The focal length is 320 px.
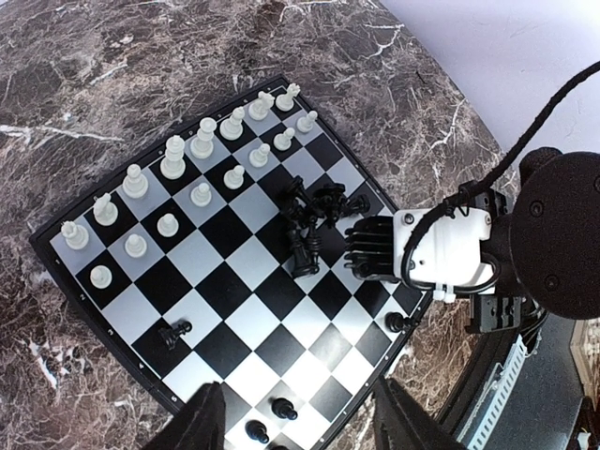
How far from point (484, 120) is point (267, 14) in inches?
18.61

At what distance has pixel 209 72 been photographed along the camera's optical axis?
296mm

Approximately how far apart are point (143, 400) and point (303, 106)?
300 millimetres

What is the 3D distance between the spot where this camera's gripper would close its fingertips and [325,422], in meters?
0.179

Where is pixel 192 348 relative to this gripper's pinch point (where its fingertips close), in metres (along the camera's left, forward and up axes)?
(0.073, 0.119, -0.033)

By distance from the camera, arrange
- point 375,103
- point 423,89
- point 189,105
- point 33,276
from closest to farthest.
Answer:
1. point 33,276
2. point 189,105
3. point 375,103
4. point 423,89

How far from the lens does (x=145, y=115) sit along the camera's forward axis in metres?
0.258

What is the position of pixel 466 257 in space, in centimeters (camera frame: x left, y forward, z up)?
(-9.9, 16.3, -1.8)

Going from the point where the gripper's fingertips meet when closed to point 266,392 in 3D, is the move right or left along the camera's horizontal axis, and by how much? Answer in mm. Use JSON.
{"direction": "left", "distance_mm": 21}

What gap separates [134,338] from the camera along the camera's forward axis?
197mm

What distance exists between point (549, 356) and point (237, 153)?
2.010 ft

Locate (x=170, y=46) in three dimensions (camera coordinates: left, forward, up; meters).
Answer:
(0.128, 0.286, 0.189)

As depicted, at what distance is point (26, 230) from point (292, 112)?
261mm

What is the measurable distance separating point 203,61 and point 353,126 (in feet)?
0.592

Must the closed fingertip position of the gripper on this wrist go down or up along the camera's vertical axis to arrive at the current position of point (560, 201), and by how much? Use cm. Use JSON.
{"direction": "up", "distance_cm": 6.3}

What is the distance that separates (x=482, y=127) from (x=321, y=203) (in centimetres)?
41.8

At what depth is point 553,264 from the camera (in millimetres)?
89

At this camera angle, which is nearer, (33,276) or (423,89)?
(33,276)

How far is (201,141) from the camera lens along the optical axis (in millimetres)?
231

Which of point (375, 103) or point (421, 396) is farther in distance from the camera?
point (375, 103)

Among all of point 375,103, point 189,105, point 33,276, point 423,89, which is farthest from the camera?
point 423,89

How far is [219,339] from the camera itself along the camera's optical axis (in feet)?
0.724

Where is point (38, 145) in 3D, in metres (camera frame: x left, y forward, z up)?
(0.217, 0.211, 0.069)

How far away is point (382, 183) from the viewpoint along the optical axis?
344mm

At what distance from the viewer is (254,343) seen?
0.754 ft

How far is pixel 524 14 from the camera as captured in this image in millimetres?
369

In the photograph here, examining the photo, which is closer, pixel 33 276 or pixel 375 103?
pixel 33 276
